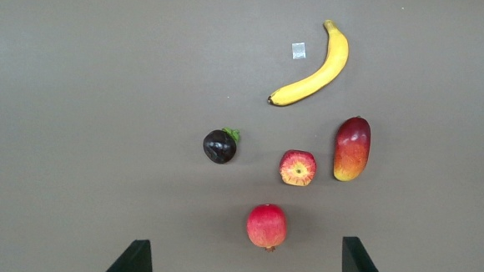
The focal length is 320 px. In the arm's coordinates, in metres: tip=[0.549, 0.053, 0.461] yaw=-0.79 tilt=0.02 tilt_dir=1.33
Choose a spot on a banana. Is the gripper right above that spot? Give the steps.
Banana: at (292, 93)
Going straight down, the gripper lands at: (267, 138)
Gap right in the picture ≈ 0.048 m
Gap up in the picture ≈ 0.084 m
Picture right, in the arm's axes = (cos(yaw), sin(yaw)) = (cos(-0.79), sin(-0.79)) = (0.704, -0.710)
Picture up, in the arm's axes = (-sin(yaw), cos(yaw)) = (0.710, 0.704)
Move = gap right × picture right + gap up × picture up = 0.048 × (0.704, -0.710) + 0.084 × (0.710, 0.704) = (0.093, 0.025) m
New position = tip + move = (0.549, 0.053) + (0.093, 0.025) = (0.642, 0.078) m
Length of the move = √(0.093² + 0.025²) = 0.096 m
Lined up (within 0.02 m)? 0.096 ≥ 0.02, so no
